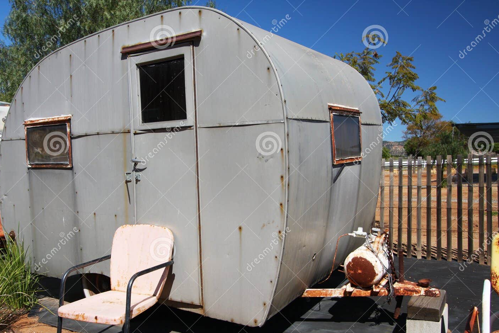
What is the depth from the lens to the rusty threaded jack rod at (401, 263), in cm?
501.6
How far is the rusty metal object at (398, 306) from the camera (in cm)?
486.3
